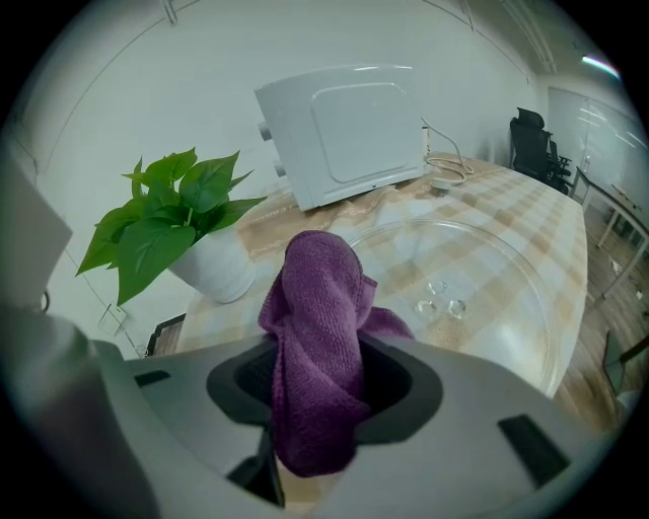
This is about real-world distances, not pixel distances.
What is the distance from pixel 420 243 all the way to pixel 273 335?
0.606 ft

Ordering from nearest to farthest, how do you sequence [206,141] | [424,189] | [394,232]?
1. [394,232]
2. [424,189]
3. [206,141]

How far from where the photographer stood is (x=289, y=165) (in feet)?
0.785

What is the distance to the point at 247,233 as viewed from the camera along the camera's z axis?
33.9cm

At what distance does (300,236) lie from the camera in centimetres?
10.2

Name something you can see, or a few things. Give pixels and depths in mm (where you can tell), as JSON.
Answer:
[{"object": "round clear glass turntable plate", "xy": [507, 295]}, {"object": "crumpled purple cloth", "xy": [315, 325], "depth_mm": 73}]

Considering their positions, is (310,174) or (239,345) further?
(310,174)

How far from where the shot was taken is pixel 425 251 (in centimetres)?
16.0

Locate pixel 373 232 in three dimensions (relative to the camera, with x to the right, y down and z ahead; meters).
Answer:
(0.071, -0.036, 0.210)

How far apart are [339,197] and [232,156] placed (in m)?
0.206

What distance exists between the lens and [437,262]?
0.477 ft

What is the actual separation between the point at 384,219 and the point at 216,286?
246mm

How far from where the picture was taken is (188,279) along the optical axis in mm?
141

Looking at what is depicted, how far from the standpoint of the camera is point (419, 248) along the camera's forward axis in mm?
166

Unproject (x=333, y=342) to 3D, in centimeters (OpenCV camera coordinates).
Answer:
(0.5, 4.1, 6.9)

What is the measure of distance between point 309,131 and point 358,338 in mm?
289

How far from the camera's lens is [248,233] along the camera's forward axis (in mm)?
337

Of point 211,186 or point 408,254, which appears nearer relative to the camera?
point 211,186
